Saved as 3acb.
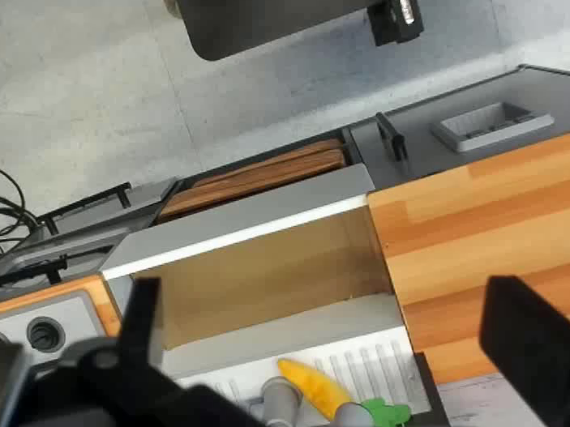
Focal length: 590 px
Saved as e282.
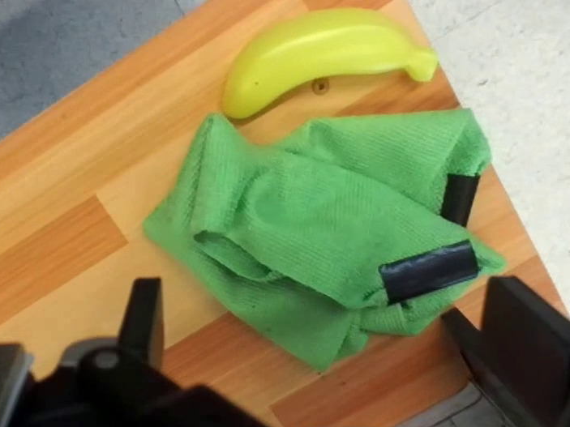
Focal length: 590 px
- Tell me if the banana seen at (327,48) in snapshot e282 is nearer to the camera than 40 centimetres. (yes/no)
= yes
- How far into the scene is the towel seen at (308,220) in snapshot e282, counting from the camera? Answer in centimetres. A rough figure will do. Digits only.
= 28
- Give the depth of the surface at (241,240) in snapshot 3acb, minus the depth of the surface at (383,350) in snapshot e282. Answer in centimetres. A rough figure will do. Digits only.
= 40
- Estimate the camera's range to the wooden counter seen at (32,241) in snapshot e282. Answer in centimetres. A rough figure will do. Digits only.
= 30
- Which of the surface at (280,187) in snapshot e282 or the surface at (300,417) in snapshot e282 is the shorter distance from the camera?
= surface at (280,187) in snapshot e282
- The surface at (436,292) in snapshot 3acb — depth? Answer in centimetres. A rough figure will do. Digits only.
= 69
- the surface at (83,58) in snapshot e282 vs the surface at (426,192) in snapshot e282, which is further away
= surface at (83,58) in snapshot e282
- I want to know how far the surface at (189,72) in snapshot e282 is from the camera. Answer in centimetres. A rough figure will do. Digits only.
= 30
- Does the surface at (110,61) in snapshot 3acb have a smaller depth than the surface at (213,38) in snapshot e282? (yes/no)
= no
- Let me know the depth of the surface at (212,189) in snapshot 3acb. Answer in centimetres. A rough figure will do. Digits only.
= 104
